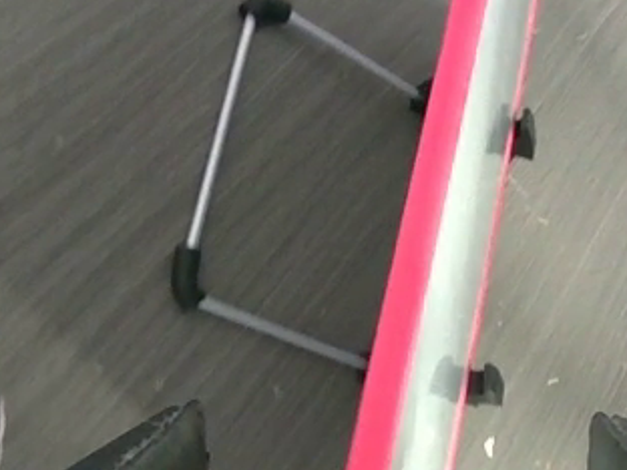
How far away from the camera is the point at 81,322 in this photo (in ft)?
1.10

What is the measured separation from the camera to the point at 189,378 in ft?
1.16

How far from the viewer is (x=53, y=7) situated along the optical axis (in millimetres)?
363

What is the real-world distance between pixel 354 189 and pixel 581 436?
199 mm

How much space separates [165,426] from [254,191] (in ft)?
0.90

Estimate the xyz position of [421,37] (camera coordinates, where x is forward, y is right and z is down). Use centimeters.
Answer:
(48.2, 6.0, -10.7)

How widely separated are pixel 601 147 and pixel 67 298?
1.204ft

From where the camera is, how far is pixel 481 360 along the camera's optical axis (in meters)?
0.45

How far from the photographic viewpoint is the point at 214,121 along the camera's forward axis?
393mm

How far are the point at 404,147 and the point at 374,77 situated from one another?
39 millimetres

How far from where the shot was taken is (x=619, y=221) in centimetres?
55.2

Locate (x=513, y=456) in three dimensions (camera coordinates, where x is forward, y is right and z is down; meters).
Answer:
(0.445, 0.106, 0.118)

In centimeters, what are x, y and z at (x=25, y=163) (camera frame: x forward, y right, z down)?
(34.0, -10.6, -2.6)

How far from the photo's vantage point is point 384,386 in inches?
5.71

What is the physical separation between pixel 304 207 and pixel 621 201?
0.25 meters

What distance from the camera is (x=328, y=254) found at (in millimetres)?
410

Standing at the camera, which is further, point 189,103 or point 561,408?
point 561,408

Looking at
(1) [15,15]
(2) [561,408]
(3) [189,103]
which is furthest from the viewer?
(2) [561,408]

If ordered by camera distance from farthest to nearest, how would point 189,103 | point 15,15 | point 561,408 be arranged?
point 561,408, point 189,103, point 15,15

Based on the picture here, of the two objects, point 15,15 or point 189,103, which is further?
point 189,103

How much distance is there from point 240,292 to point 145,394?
0.204ft

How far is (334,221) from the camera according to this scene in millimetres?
417
